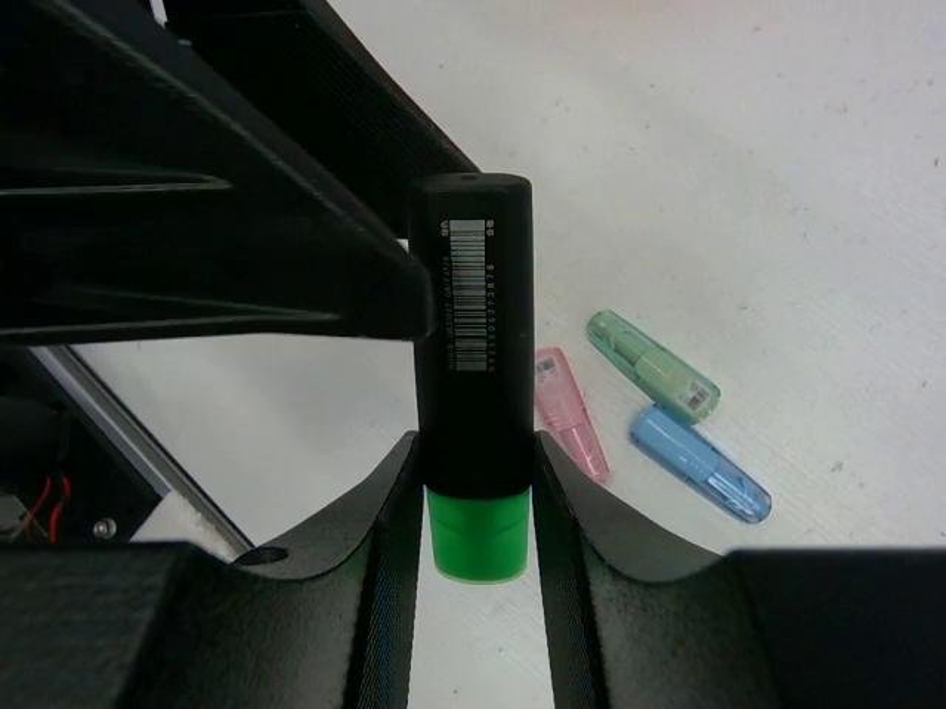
Operator: Does the highlighter near 470,220 measure less than 10 millimeters from side to side?
Robot: no
